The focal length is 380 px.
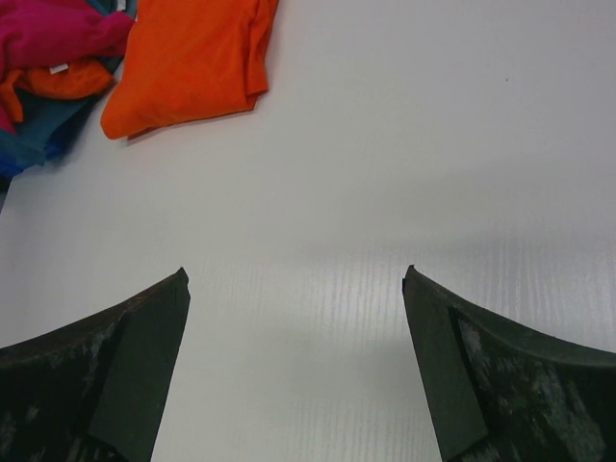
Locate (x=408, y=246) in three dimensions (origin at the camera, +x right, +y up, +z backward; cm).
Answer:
(6.1, -0.9, -23.4)

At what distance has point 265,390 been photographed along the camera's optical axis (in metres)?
0.261

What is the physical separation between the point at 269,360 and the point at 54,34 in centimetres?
47.4

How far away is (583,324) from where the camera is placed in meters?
0.178

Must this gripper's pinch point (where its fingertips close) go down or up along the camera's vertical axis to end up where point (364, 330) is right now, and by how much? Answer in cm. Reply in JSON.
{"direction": "down", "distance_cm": 4.1}

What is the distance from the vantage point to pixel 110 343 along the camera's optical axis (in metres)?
0.091

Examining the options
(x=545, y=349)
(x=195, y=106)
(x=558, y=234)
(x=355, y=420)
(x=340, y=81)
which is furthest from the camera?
(x=195, y=106)

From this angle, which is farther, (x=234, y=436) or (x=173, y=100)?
(x=173, y=100)

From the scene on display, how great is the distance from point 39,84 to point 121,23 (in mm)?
130

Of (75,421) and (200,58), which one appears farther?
(200,58)

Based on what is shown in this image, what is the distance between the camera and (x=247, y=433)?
0.849 ft

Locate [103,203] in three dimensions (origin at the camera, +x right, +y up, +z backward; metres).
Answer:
(-0.246, 0.035, -0.446)

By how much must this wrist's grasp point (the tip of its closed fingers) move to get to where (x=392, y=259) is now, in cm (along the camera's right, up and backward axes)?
(5.7, 0.3, -8.9)

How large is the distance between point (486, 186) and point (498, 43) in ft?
0.319

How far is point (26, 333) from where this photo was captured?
46.1 centimetres

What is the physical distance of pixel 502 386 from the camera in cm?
7.4

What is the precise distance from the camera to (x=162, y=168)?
39.9 centimetres

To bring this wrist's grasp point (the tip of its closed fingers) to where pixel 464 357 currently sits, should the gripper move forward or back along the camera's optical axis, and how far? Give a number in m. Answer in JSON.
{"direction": "back", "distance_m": 0.056}

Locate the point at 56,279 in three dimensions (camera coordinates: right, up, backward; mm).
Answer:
(-312, -57, -458)

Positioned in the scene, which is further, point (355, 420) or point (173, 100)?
point (173, 100)

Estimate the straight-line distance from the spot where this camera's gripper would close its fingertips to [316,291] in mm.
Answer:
114

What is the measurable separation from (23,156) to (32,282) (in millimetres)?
169

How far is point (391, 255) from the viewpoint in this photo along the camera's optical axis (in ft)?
0.784

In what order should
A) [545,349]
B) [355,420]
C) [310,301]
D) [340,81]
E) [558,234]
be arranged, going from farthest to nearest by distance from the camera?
[340,81]
[310,301]
[355,420]
[558,234]
[545,349]

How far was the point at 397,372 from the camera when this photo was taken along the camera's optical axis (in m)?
0.217

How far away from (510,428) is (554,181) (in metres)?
0.172

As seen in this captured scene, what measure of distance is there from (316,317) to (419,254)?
8.0 cm
